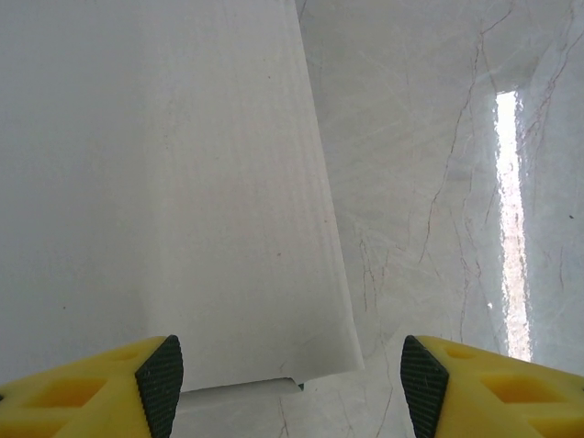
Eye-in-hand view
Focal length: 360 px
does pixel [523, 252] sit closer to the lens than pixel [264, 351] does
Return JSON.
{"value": false}
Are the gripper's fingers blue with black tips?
No, they are yellow with dark tips.
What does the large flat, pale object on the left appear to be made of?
It appears to be made of cardboard.
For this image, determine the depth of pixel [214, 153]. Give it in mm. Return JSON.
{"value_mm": 134}
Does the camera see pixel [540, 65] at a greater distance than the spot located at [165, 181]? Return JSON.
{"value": true}
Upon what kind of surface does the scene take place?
The scene takes place on a glossy, pale grey surface with reddish-brown veins resembling marble.
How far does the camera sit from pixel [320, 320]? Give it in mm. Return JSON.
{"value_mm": 132}
